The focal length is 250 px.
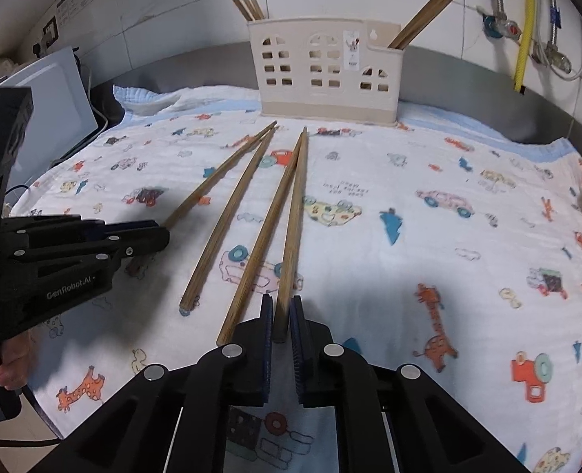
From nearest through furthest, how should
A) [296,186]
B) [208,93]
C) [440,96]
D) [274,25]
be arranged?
[296,186] → [274,25] → [440,96] → [208,93]

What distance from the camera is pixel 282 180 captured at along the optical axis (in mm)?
207

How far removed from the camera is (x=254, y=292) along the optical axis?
0.141m

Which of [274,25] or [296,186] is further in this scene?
[274,25]

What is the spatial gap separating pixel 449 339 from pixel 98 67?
78.8cm

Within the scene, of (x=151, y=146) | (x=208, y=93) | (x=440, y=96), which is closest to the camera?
(x=151, y=146)

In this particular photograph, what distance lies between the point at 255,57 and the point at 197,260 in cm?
27.2

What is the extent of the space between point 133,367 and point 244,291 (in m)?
0.082

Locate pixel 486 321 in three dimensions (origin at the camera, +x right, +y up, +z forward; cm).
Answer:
(12.2, -5.1, 11.3)

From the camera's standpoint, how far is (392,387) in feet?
0.211

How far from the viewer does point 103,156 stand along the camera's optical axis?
311mm

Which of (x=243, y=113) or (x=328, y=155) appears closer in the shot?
(x=328, y=155)

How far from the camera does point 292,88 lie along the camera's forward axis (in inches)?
11.29

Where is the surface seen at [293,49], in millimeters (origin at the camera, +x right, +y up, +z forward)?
(6, 226, 243)

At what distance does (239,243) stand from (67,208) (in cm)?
25.4

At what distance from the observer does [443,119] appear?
31.8 centimetres

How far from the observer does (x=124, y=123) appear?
1.383 ft

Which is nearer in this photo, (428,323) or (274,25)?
(428,323)

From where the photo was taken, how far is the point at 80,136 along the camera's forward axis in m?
0.386

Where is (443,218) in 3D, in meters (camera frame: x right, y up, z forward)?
(0.122, 0.014, 0.173)

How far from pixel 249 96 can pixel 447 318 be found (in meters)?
0.408

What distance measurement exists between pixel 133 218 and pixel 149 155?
0.130 metres

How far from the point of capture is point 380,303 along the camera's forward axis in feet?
0.431
